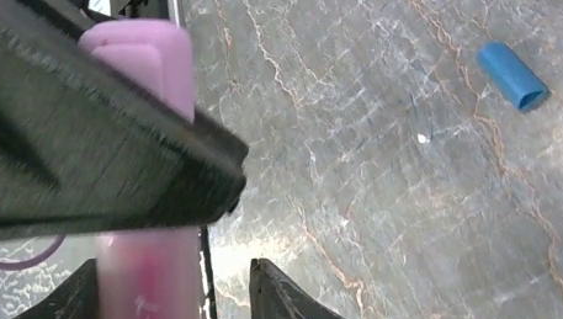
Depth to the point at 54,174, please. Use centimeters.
Around 9.6 cm.
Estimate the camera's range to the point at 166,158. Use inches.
I'd say 3.8 in.
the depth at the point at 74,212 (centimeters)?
Somewhere near 9.9 cm.
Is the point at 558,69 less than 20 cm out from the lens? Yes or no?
no
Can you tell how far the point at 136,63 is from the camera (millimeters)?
I'd estimate 97 mm.
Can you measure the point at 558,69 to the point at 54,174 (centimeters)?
About 21.4 cm.
